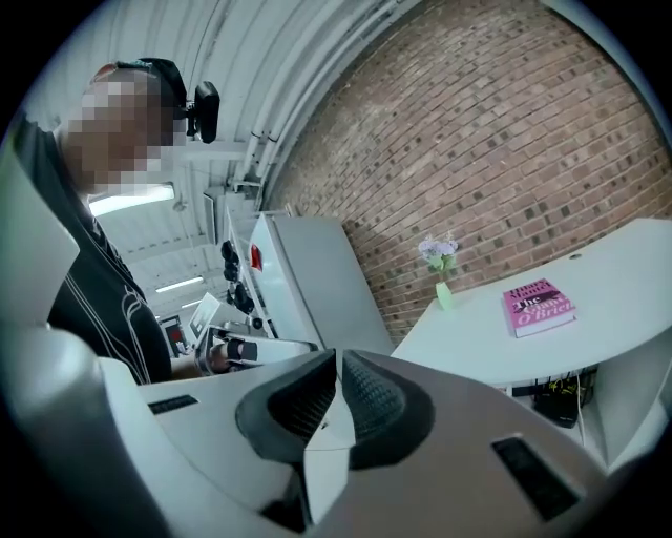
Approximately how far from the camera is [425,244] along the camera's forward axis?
23.58 inches

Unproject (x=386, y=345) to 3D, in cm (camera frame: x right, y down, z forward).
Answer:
(35.4, 55.1, 105.1)

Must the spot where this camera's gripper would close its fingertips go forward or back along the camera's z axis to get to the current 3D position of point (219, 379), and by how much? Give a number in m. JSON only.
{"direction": "back", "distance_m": 0.050}

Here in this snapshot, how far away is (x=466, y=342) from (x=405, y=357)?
197 millimetres

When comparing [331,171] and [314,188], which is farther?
[314,188]

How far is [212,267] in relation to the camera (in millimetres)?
3763

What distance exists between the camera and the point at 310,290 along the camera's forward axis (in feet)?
2.680

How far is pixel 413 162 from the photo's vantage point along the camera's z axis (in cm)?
75.5

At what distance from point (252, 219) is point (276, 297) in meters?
0.874

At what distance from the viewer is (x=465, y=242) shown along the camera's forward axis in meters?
0.682

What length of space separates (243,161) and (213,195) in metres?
0.623

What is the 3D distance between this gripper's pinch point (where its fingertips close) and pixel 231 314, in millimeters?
166

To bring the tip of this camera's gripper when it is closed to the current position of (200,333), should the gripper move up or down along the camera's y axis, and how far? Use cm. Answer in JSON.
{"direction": "down", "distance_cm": 2.9}

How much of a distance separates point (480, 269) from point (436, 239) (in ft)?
0.941

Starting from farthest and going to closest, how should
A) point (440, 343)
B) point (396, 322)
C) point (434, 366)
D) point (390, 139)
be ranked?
point (396, 322) → point (390, 139) → point (440, 343) → point (434, 366)

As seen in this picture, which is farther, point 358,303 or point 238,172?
point 238,172

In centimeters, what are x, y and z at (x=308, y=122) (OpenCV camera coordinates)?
(-29.1, -144.1, 121.2)

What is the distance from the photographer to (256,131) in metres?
1.074

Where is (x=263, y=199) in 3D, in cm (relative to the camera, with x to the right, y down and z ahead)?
(-114.4, -106.9, 217.5)

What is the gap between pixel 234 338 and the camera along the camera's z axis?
0.524 feet

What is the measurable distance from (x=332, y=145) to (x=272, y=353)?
1460mm

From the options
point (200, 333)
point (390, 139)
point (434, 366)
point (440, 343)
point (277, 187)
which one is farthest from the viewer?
point (277, 187)

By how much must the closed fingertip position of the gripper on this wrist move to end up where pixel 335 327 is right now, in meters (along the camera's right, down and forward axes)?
(-0.006, 0.267, 0.730)

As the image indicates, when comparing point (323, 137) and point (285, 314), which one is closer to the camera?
point (285, 314)

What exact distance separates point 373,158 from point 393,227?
1.604ft

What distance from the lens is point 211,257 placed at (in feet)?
10.997

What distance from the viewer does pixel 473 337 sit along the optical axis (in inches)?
14.40
